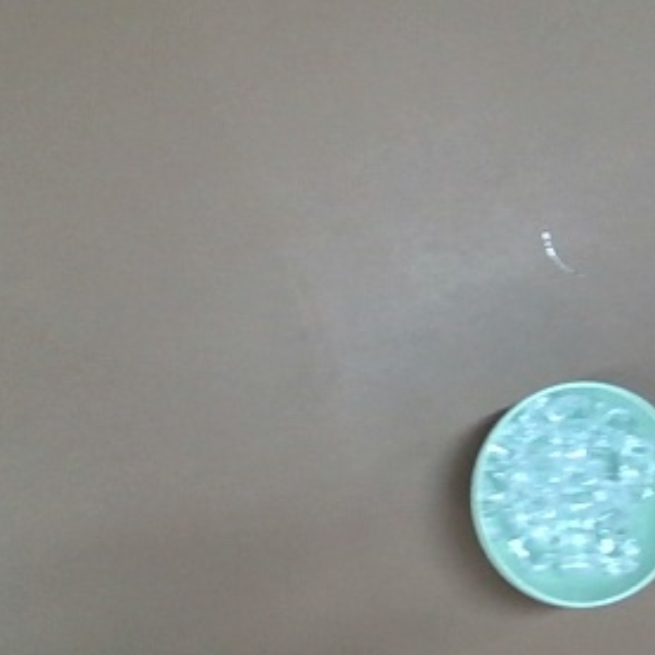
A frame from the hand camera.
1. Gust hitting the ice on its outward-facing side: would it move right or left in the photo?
Left
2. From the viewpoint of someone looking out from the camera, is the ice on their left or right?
Right
